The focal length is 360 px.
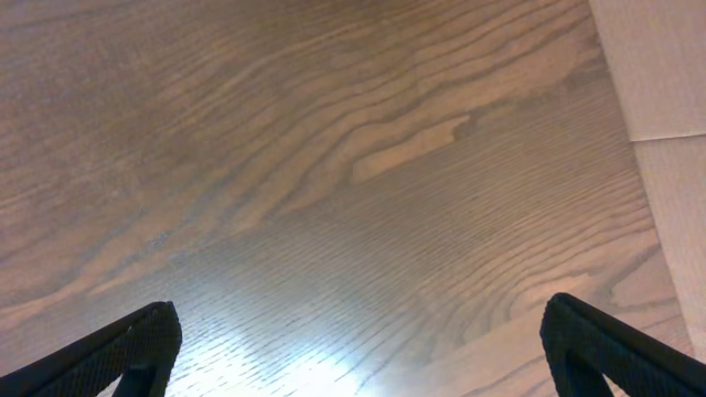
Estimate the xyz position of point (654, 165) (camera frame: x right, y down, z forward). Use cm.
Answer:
(29.5, -3.0, 34.2)

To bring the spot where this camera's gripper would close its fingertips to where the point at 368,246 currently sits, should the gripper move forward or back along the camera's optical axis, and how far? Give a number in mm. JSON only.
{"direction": "forward", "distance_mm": 215}

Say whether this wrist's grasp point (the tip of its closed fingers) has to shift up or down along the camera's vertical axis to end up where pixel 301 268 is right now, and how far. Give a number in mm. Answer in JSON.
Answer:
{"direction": "down", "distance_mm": 25}

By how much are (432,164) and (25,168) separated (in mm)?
316

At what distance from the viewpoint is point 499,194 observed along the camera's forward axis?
32.9 centimetres

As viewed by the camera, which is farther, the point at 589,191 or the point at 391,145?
the point at 589,191

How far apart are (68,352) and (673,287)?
499 millimetres

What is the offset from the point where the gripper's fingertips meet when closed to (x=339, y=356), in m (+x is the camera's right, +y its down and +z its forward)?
(-0.009, 0.104, 0.216)

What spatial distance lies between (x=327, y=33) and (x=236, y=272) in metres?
0.210

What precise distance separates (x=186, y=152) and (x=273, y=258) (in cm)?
10.8

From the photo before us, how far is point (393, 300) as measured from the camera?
31.6cm

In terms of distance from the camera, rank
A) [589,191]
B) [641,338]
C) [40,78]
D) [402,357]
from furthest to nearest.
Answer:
1. [589,191]
2. [402,357]
3. [40,78]
4. [641,338]

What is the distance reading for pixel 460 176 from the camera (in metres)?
0.321

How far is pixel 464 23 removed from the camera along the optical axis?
12.34 inches

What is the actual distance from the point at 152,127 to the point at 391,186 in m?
0.196

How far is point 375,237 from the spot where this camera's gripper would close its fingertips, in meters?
0.217

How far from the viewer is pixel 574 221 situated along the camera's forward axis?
0.345 m

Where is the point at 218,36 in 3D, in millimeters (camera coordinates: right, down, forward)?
(-102, -125, 279)

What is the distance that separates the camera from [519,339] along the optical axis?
13.45 inches

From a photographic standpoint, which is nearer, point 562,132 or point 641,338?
point 641,338

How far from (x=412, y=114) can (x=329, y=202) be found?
0.104 m

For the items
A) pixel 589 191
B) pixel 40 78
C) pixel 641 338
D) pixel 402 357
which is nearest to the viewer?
pixel 641 338

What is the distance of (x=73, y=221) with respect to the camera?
26.8 cm

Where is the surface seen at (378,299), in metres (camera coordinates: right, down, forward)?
(0.026, 0.090, 0.314)

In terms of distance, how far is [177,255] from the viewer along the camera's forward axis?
11.12 inches

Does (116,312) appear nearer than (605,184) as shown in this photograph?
Yes

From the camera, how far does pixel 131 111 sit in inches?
10.66
